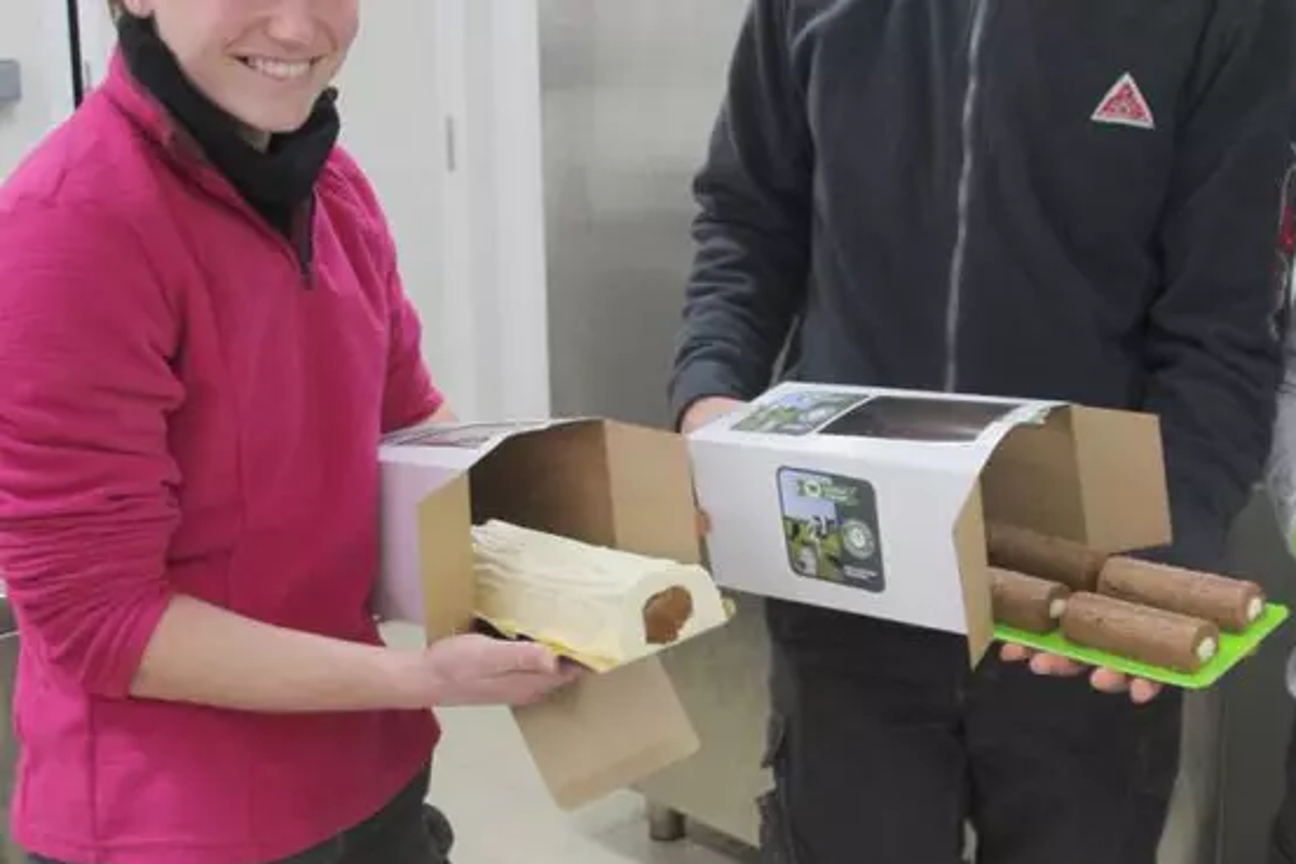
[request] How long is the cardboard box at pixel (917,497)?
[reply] About 0.46 metres
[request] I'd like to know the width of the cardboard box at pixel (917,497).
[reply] About 0.23 metres
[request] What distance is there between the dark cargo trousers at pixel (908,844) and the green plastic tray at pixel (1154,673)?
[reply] About 0.50 metres
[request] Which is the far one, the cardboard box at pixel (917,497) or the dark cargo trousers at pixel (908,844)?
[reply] The dark cargo trousers
